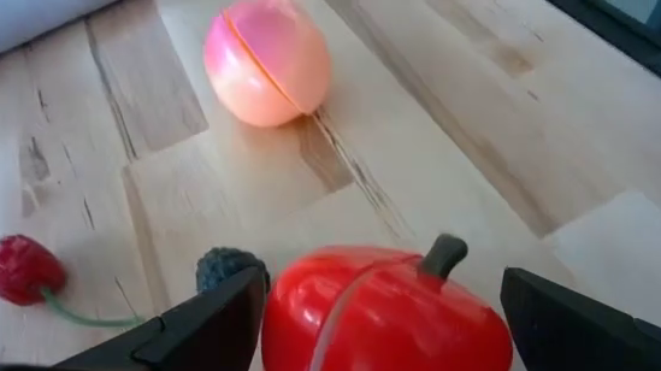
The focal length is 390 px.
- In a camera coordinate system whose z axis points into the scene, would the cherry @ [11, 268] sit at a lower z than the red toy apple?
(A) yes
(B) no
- B
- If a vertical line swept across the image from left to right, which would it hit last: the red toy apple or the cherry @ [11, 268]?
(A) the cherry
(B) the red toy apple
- B
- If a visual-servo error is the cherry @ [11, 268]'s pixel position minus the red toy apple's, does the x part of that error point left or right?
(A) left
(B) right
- A
